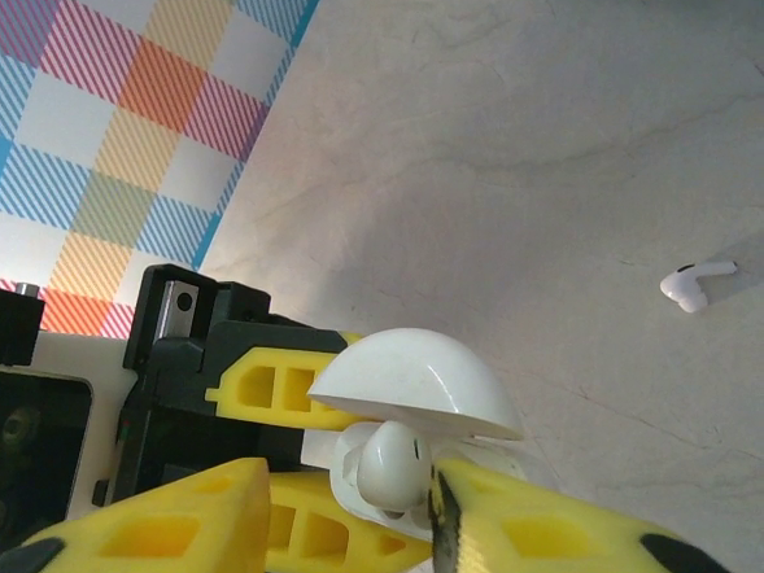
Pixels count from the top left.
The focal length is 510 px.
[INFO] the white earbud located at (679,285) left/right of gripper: Right.
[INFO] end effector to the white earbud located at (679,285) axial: 16.4 cm.
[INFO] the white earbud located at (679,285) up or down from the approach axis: Down.
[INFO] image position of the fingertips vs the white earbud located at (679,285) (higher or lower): Lower.
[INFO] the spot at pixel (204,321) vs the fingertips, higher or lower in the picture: Higher.
